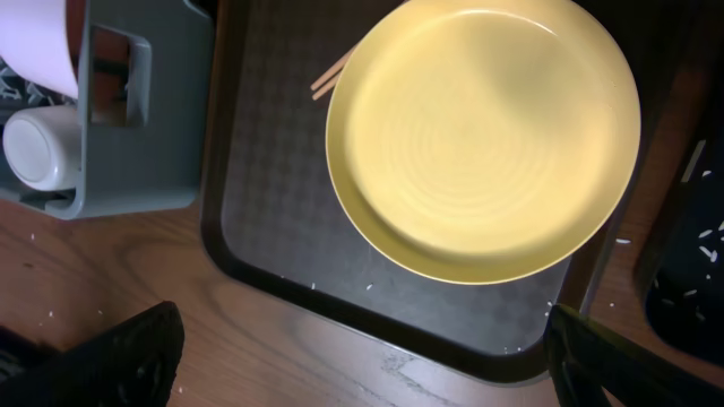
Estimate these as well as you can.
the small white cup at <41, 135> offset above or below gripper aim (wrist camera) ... up by 1 centimetre
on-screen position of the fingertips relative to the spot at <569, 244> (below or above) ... below
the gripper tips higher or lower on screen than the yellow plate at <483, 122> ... lower
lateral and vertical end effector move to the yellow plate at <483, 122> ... right by 8 centimetres; up by 2 centimetres
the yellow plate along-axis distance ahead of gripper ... 17 centimetres
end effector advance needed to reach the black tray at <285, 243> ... 19 centimetres
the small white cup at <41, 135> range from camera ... 24 centimetres
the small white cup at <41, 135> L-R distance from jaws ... left by 21 centimetres
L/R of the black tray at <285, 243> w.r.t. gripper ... left
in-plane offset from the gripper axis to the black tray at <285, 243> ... left by 6 centimetres; down by 9 centimetres
